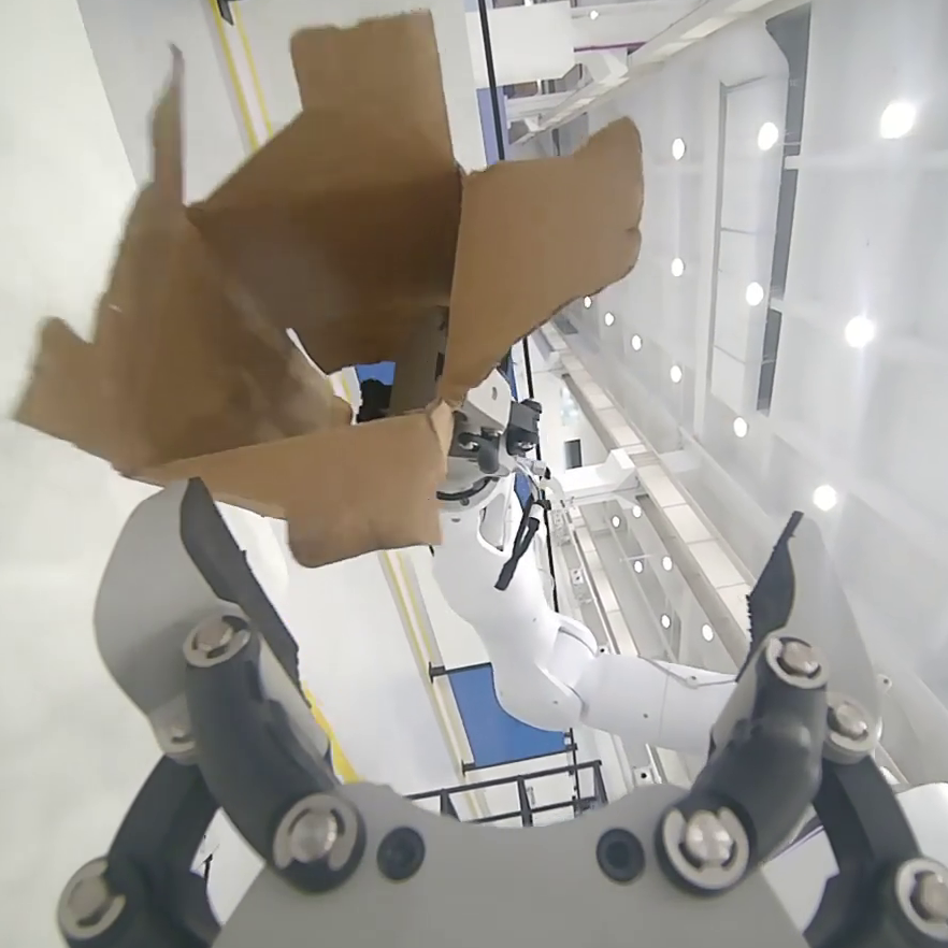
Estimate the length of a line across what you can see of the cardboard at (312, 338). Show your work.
Actual size ≈ 11.9 cm
Endpoints: (230, 502), (441, 84)
Apparent size = √((441 − 230)² + (502 − 84)²) = 468 px
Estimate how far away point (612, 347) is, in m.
7.843
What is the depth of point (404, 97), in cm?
12.5
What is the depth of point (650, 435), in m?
7.523
